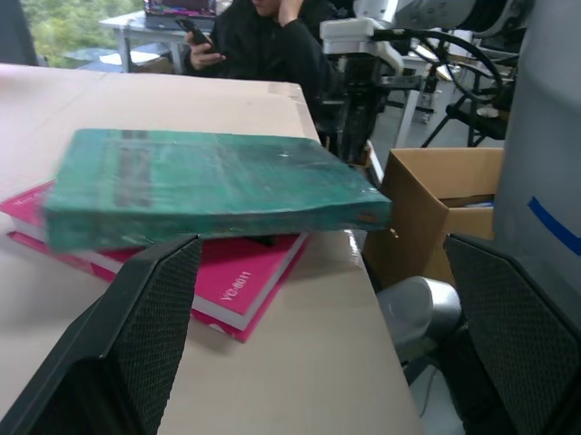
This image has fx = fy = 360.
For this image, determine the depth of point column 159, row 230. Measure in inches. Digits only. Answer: 9.2
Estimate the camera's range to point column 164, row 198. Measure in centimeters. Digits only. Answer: 24.9
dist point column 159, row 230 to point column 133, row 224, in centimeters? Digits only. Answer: 1.6
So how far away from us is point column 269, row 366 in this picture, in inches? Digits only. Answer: 8.4
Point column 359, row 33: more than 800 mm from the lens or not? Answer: no
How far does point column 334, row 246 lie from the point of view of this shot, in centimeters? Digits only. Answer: 31.0
